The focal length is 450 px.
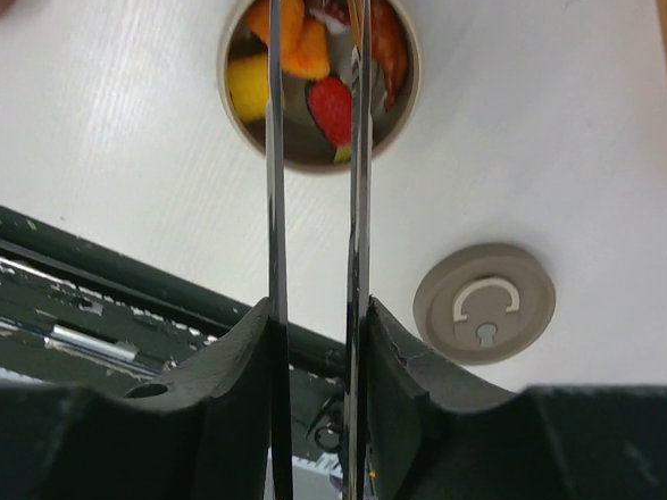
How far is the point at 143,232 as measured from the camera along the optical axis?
33.3 centimetres

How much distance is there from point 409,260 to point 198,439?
0.321 meters

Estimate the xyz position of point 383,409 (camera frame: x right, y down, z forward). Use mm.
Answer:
(10, 33, 92)

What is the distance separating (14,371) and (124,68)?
0.289 metres

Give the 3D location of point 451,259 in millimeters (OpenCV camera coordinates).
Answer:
(95, 8, 359)

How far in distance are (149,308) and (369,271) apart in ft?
0.616

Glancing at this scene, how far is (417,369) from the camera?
8.5 centimetres

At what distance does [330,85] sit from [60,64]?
0.170m

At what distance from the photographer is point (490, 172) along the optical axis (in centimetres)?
32.8

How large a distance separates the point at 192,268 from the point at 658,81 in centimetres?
36.1

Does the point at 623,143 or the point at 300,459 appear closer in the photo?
the point at 623,143

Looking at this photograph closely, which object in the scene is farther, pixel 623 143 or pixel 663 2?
pixel 623 143

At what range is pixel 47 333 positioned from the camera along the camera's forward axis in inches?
14.53

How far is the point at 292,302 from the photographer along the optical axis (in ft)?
1.230

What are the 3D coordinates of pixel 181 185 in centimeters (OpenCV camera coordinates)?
(-10.9, -4.6, 31.7)

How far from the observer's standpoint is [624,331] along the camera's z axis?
1.369 ft

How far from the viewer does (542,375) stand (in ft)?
1.442

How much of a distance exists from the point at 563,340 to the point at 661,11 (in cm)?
27.1

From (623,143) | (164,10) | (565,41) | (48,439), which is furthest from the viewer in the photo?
(623,143)

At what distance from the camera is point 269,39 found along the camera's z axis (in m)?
0.242

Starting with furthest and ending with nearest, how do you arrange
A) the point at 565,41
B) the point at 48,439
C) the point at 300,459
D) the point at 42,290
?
the point at 300,459
the point at 42,290
the point at 565,41
the point at 48,439

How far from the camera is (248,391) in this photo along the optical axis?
83mm

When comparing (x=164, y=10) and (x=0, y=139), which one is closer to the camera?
(x=164, y=10)
